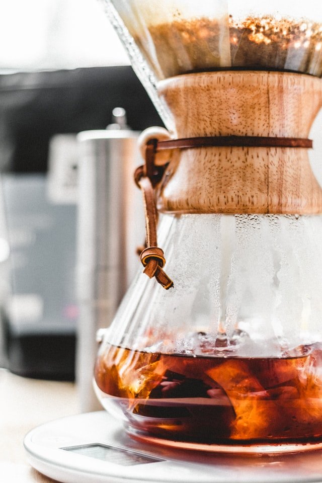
The depth of the stainless steel canister at (103, 235) is 23.8 inches.
Point (83, 331) has a depth from the camera of 24.0 inches.
For the scale display screen at (111, 455) versus point (104, 257), the deeper object is point (104, 257).
The distance between the camera and the leather tie loop at (151, 213) comes out to 18.0 inches.
In this image, the depth of point (263, 251) is roughly 17.3 inches.
The leather cord at (235, 142) has a depth from the camera of 17.6 inches.
